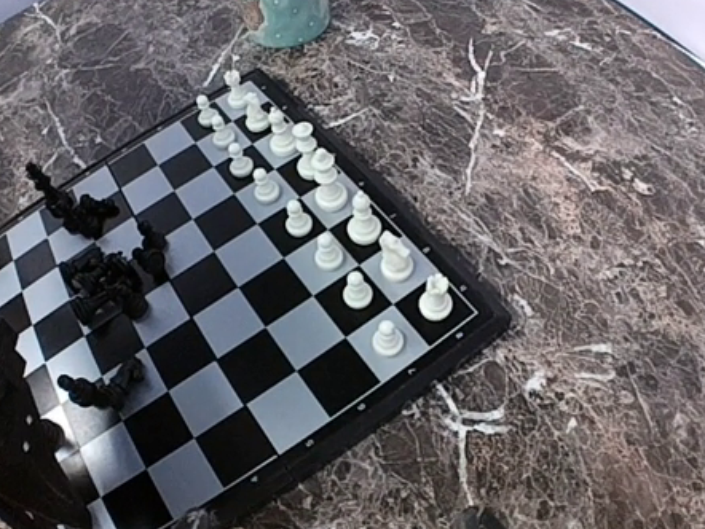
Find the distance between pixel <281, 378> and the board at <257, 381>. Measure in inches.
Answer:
Approximately 0.5 inches.
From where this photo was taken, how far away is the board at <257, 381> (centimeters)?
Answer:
28.0 centimeters or so.
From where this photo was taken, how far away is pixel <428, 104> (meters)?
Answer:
I'd say 0.397 meters.
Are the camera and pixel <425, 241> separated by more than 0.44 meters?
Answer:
No
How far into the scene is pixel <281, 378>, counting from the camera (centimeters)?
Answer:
Looks like 28.0 centimeters.
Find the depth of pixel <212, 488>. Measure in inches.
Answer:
Maybe 9.9 inches.
